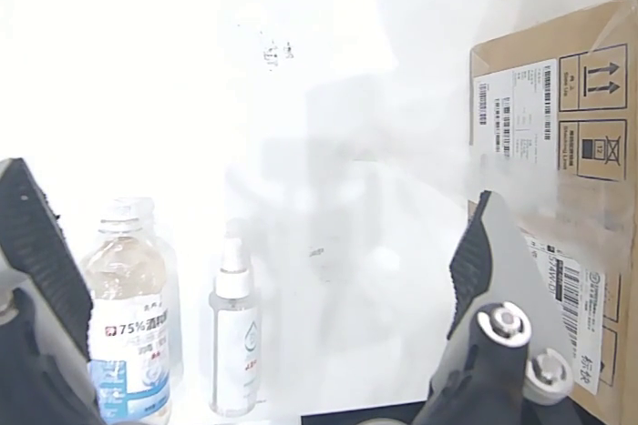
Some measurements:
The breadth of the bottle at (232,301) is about 3.7 centimeters.
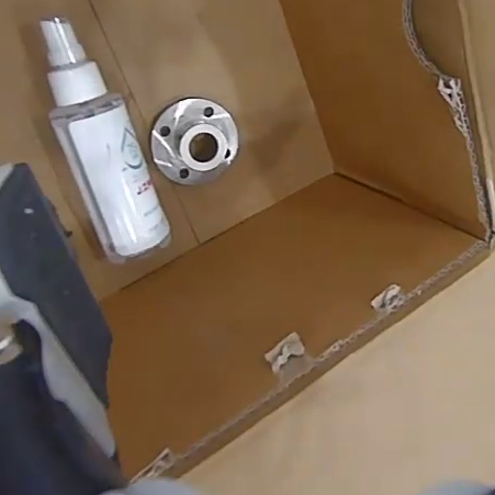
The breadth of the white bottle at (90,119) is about 3.4 centimeters.
